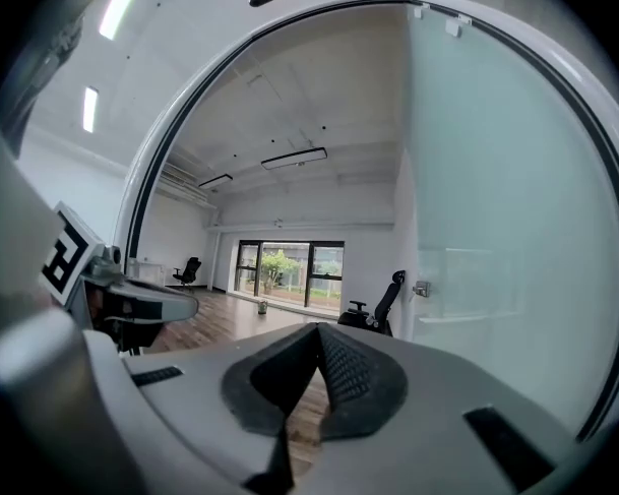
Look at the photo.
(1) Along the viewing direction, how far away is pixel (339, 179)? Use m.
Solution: About 3.43 meters
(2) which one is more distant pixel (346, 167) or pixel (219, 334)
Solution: Pixel (346, 167)
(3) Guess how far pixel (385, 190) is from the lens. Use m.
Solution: About 2.98 meters
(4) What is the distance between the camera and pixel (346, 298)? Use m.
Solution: About 3.15 meters
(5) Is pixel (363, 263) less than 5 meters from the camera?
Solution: Yes
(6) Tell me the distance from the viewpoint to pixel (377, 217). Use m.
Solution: About 2.98 meters
